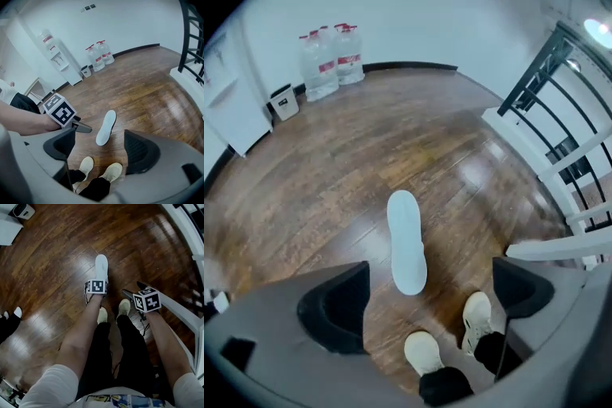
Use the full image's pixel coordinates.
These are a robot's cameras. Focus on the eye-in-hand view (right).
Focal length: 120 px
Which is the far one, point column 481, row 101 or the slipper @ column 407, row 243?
point column 481, row 101
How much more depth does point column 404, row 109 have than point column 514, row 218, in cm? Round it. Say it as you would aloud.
sixteen centimetres
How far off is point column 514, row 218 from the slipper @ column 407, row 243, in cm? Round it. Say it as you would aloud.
sixty-one centimetres
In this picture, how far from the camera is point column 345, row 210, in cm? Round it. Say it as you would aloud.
forty-four centimetres
